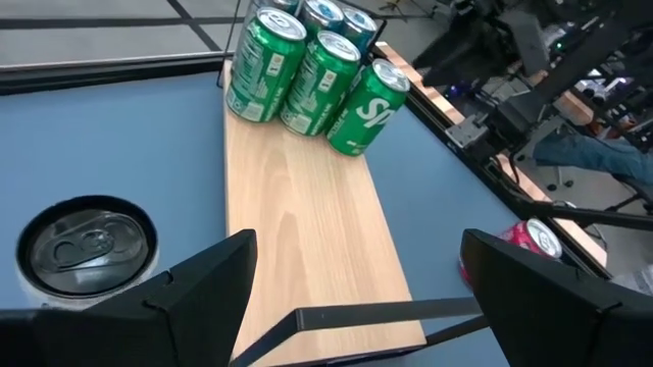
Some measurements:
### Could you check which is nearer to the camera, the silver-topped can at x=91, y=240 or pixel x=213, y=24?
silver-topped can at x=91, y=240

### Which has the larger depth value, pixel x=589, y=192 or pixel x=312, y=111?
pixel x=589, y=192

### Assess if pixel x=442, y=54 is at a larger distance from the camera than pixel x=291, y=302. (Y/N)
Y

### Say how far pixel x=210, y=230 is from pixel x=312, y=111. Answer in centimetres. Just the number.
18.1

